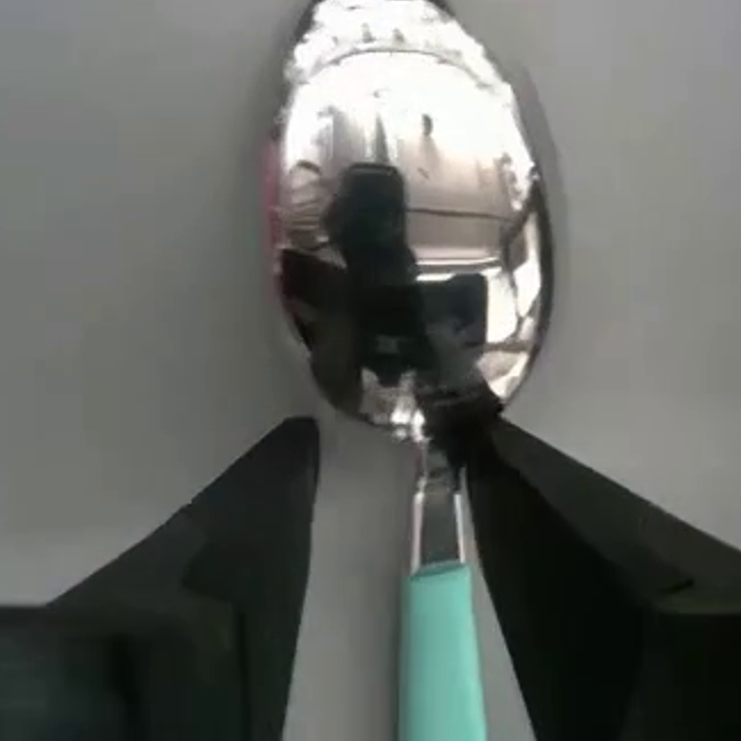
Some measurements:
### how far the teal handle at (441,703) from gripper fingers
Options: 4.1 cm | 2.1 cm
4.1 cm

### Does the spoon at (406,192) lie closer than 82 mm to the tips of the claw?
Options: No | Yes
Yes

